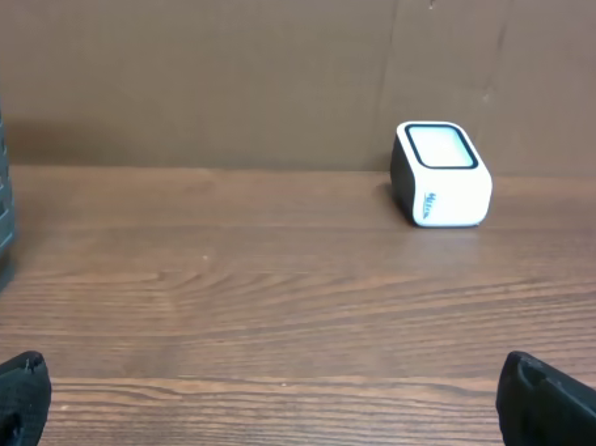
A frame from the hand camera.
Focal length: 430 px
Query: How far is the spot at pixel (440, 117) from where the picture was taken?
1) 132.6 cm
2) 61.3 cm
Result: 2
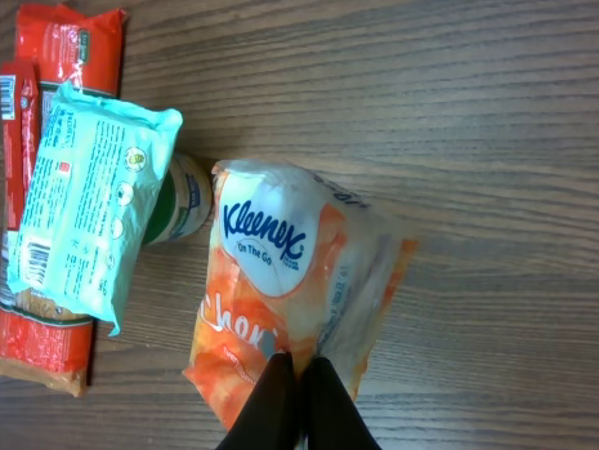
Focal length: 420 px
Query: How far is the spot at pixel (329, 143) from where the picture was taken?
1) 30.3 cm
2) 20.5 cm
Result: 1
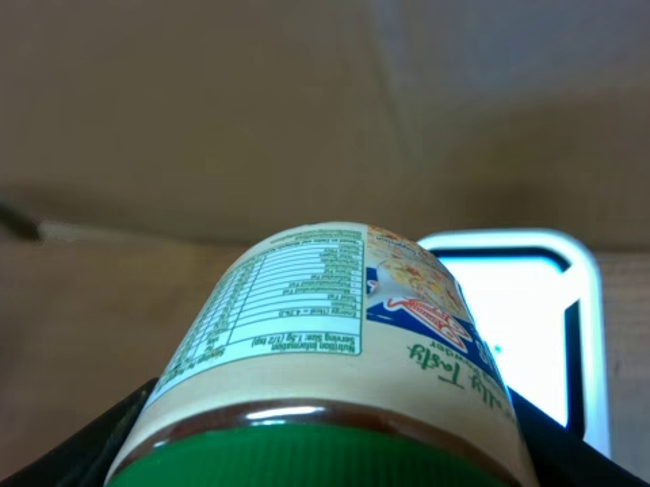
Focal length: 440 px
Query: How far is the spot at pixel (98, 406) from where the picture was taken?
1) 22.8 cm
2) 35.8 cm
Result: 2
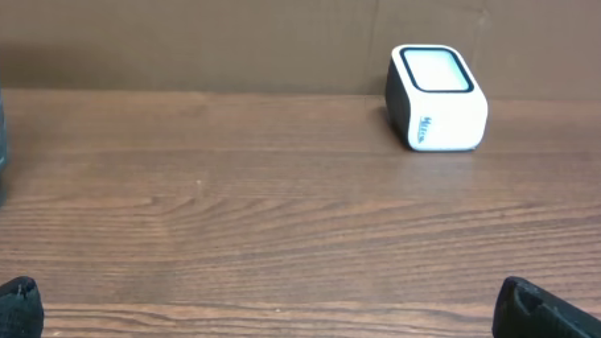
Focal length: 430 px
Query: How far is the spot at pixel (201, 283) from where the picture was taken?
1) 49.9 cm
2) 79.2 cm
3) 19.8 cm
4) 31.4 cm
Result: 4
